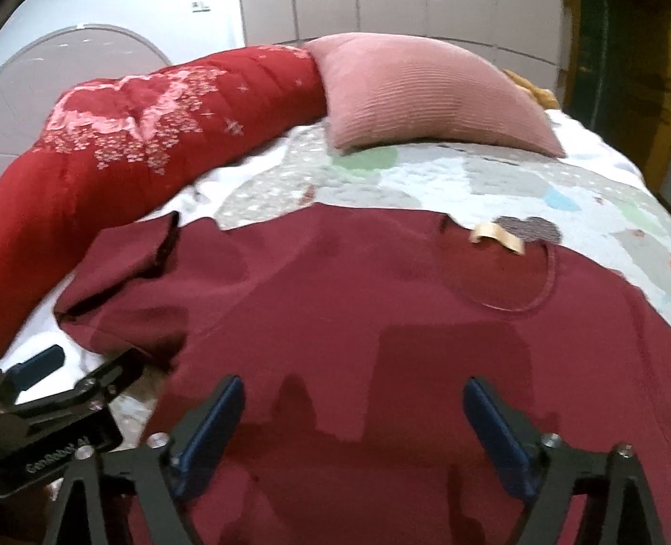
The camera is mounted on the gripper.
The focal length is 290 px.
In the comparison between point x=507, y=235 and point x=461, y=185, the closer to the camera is point x=507, y=235.
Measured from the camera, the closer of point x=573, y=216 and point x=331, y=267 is point x=331, y=267.
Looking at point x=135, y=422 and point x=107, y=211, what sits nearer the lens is point x=135, y=422.
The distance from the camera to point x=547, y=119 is 37 cm.
